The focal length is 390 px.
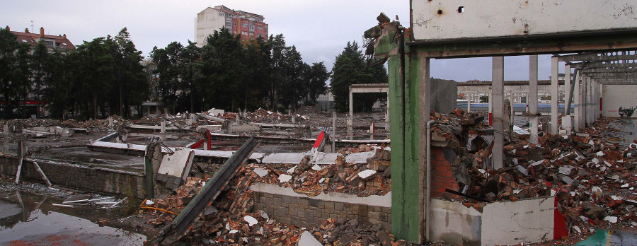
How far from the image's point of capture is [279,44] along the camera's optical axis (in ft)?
180

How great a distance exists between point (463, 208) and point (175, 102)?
4404 centimetres

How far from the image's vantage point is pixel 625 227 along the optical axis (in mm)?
6758

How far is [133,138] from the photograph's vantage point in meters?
23.7

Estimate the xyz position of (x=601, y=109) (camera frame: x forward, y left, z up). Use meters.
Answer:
(34.19, -25.06, 1.22)

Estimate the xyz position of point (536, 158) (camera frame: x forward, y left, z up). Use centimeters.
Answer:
(1004, -565, -93)

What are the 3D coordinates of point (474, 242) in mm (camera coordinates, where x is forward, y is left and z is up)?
(6191, -2499, -1921)

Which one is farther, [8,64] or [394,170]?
[8,64]

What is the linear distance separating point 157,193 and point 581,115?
2136 centimetres

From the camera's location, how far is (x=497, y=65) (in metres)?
8.60

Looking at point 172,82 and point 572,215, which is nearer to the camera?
point 572,215

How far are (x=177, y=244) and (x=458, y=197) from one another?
5051mm

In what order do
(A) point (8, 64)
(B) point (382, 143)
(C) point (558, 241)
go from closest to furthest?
(C) point (558, 241) < (B) point (382, 143) < (A) point (8, 64)

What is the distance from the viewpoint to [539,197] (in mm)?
6250

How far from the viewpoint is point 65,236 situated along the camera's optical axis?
7.82 m

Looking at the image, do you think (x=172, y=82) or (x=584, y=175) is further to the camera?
(x=172, y=82)

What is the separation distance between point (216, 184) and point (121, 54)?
3975 centimetres

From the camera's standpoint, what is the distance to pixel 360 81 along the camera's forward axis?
170 ft

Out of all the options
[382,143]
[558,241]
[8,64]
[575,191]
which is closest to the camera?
[558,241]

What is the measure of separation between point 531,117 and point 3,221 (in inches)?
572

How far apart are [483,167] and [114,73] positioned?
40.8m

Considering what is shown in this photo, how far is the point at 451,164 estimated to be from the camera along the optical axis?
263 inches

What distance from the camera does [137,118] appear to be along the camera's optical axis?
1635 inches
